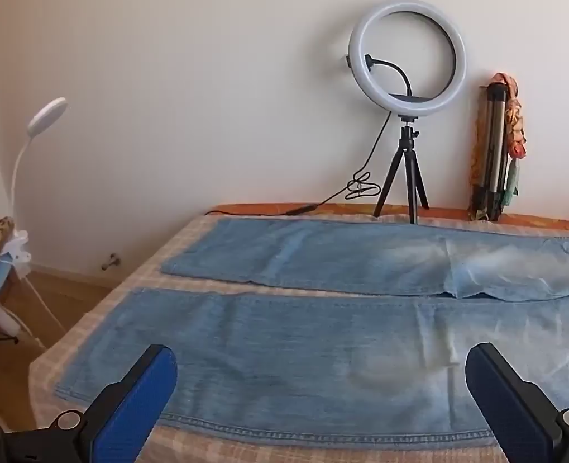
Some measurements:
<question>Checking: how far is pixel (x=448, y=303) from my camera right now?</question>
<answer>About 17 inches</answer>
<question>Could you work out the distance between pixel (x=421, y=71) and pixel (x=196, y=189)?</question>
<answer>About 26 inches</answer>
<question>Now find how far pixel (x=128, y=25) is from pixel (x=505, y=336).</question>
<answer>About 44 inches</answer>
<question>Between pixel (x=421, y=71) and pixel (x=196, y=189), which is at greater depth?</question>
<answer>Pixel (x=196, y=189)</answer>
<question>Can you tell how far pixel (x=223, y=335) is from the camera?</question>
<answer>About 17 inches</answer>
<question>What's the depth to pixel (x=505, y=336)?</question>
<answer>About 14 inches</answer>
<question>ok so pixel (x=128, y=25) and pixel (x=183, y=352), which one is further away from the camera in this shot</question>
<answer>Pixel (x=128, y=25)</answer>
